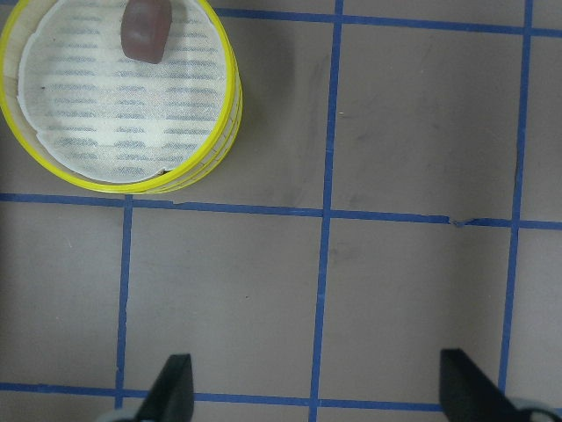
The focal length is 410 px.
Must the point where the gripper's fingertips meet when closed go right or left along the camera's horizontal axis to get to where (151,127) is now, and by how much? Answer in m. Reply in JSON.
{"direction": "left", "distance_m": 0.147}

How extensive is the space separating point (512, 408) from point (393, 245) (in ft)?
1.31

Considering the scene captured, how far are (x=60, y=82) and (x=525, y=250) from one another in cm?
56.5

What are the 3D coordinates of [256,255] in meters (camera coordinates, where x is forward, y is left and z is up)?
(0.502, 0.036, -0.058)

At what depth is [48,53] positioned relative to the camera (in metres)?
0.40

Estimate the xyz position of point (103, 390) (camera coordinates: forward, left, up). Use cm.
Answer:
(50.5, 22.9, -22.8)

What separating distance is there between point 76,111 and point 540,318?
591mm

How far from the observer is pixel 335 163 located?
0.50 m

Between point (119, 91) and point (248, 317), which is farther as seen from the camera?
point (248, 317)

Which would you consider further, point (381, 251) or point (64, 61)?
point (381, 251)

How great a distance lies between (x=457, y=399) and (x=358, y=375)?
0.41 m

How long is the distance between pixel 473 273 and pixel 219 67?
0.39m

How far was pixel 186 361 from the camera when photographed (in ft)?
0.46

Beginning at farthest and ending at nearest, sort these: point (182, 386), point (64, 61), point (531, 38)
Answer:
1. point (531, 38)
2. point (64, 61)
3. point (182, 386)

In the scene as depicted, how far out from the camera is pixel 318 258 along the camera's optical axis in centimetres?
50.3

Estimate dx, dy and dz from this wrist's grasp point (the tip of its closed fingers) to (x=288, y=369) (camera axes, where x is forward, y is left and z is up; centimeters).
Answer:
(34.7, 0.8, -14.2)

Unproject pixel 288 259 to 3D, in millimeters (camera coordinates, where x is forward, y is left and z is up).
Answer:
(503, -3, -64)

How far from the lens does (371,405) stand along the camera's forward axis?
1.673 ft

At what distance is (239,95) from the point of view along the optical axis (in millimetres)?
442

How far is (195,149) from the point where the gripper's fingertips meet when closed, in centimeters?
29.9

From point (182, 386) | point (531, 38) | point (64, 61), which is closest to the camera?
point (182, 386)

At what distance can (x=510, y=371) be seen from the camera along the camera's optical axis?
512 mm

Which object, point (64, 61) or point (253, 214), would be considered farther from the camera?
point (253, 214)

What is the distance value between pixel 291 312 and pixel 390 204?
18.2cm

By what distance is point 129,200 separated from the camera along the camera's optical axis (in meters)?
0.50

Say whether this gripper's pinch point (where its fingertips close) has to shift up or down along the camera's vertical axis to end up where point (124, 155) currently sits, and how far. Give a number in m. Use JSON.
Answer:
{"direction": "up", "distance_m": 0.114}

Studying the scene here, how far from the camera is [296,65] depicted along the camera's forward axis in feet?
1.62
